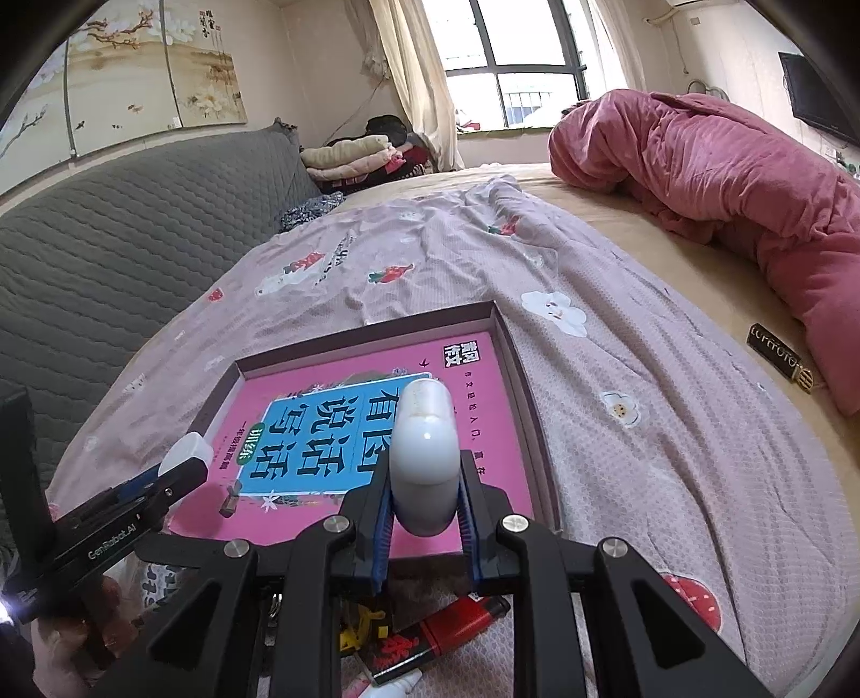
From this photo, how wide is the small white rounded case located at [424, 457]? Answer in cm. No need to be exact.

2 centimetres

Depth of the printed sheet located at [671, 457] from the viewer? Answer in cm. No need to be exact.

17 centimetres

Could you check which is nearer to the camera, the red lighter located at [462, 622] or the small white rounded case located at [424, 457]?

The small white rounded case

